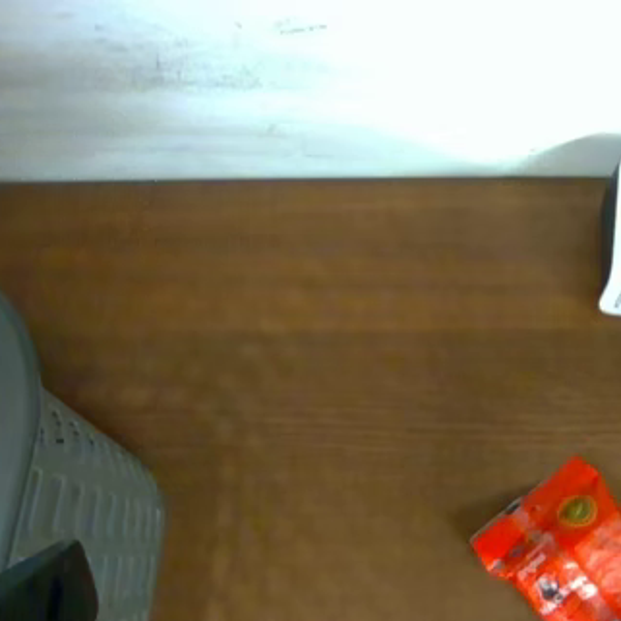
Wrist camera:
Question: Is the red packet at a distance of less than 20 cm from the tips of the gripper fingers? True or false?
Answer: false

